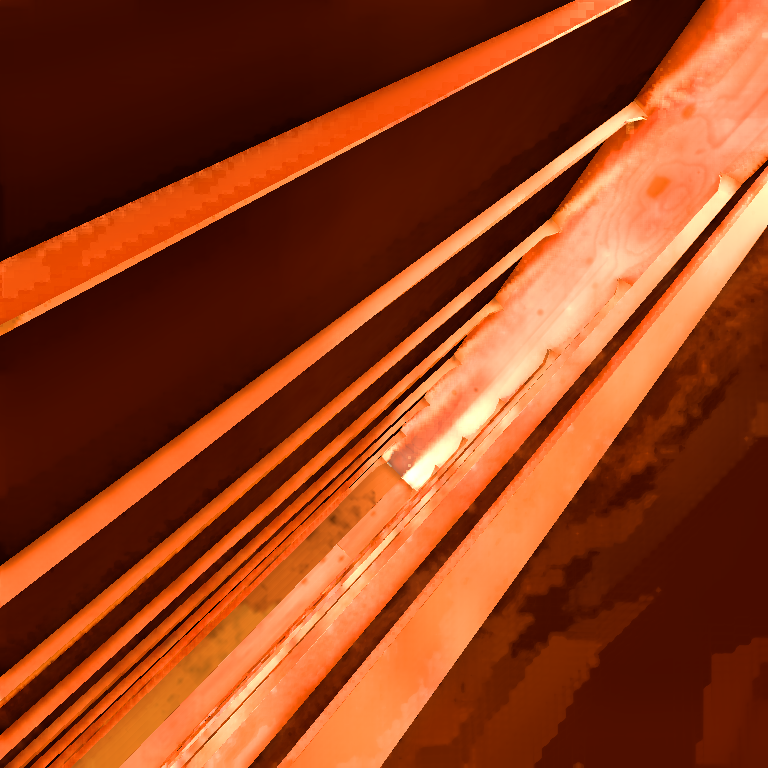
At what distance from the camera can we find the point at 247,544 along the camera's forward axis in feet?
2.742

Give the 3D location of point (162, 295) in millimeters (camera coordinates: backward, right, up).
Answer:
(-211, -83, 33)

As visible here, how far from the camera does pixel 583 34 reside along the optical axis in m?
0.353

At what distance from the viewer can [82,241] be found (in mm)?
155

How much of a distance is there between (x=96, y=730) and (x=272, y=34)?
3.886ft

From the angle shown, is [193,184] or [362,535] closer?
[193,184]

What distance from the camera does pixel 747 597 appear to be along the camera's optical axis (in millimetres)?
61

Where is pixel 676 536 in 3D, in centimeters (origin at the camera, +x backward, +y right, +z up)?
(-8.7, 4.5, -2.3)

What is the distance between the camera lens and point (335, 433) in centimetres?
72.3

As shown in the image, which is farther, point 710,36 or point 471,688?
point 710,36

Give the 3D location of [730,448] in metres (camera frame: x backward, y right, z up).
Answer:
(-0.096, 0.059, -0.011)

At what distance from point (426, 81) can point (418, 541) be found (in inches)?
9.44

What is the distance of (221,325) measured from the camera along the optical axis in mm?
265

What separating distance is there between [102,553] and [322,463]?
37.8cm

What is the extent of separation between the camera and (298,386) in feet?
1.437

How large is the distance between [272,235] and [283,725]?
230 millimetres

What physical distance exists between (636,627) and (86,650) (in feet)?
1.985

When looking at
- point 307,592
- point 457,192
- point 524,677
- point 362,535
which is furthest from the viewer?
point 362,535

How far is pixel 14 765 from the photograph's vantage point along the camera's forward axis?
65.4 cm

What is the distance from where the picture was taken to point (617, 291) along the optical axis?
2.480 feet

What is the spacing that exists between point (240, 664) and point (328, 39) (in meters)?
1.336

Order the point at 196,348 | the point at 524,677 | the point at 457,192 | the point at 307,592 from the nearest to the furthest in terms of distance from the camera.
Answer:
the point at 524,677 → the point at 196,348 → the point at 457,192 → the point at 307,592

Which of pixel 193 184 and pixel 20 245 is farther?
pixel 193 184
